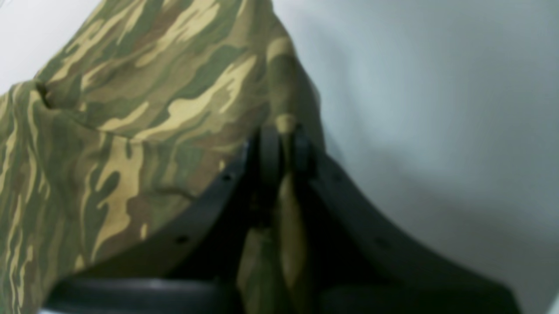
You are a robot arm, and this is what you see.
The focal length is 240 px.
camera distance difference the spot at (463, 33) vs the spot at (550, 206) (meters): 0.021
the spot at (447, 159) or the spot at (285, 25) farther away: spot at (285, 25)
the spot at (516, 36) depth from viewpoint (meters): 0.093
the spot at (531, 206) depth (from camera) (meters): 0.080
